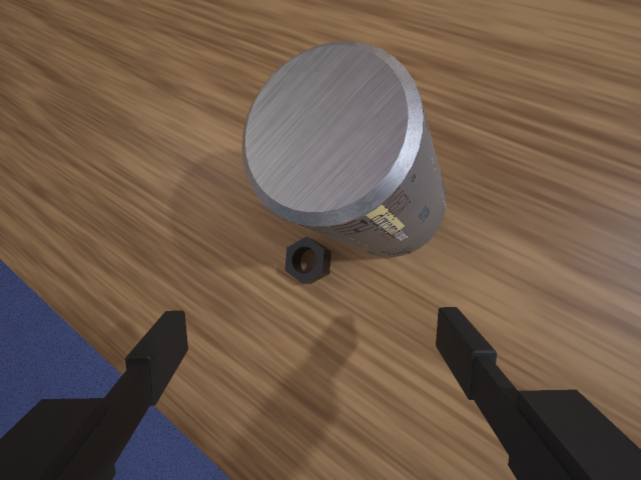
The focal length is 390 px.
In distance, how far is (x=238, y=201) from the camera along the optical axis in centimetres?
28.5

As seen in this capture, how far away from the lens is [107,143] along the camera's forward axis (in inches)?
13.45

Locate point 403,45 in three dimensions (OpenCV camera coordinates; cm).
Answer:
(5.4, -12.6, 25.5)

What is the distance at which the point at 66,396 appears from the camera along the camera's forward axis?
4.792 ft

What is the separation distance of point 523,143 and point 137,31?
0.33 metres

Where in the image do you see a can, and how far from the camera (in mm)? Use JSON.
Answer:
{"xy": [347, 149], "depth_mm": 126}

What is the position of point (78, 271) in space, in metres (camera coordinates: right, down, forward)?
(-0.206, 0.027, 0.334)

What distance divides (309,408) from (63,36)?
1.361ft

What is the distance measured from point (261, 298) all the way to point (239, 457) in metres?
0.10

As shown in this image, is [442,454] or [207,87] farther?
[207,87]

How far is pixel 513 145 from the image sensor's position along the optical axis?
0.22 m

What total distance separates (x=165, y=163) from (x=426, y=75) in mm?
207

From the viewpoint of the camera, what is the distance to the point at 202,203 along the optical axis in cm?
29.6

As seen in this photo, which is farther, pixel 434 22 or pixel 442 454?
pixel 434 22

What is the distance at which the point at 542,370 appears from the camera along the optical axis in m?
0.20

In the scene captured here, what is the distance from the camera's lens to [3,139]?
1.302 ft

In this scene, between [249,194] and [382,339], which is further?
[249,194]

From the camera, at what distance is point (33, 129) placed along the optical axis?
0.38 meters

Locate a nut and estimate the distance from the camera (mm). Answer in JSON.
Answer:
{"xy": [296, 257], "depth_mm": 255}
